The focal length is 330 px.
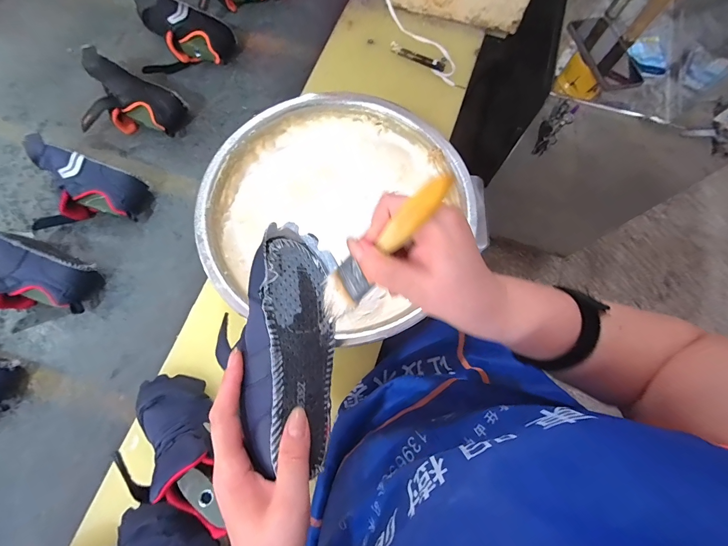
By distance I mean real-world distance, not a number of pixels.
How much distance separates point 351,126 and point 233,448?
1.386 ft

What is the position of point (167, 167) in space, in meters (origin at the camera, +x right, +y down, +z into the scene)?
(-0.345, -0.186, 0.573)

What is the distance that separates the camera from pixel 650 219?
1.400m

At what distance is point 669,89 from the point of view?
68.6cm

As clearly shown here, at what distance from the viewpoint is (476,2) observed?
1.968 ft

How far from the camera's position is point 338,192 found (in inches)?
18.33

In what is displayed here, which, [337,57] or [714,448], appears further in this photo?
[337,57]

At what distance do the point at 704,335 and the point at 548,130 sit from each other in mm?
634

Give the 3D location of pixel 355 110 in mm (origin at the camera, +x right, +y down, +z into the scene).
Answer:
(-13, -230, 459)

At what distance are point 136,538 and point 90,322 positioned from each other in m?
0.311

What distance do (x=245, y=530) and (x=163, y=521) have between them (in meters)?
0.231

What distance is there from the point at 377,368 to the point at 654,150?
120.8 cm

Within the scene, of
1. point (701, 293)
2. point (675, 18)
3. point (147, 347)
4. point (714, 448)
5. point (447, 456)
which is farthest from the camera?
point (701, 293)

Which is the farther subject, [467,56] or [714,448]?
[467,56]

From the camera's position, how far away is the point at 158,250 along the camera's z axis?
1.733ft

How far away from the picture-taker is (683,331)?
27.8 centimetres

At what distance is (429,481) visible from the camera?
0.226 m

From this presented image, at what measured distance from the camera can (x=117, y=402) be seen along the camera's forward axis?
46.0 cm

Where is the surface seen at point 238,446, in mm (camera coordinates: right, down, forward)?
(-91, 127, 238)

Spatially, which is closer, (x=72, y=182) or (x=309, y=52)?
(x=72, y=182)

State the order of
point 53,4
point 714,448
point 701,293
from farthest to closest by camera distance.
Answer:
point 701,293 > point 53,4 > point 714,448

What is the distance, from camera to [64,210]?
0.506m

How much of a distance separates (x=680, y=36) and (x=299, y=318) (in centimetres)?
109.5
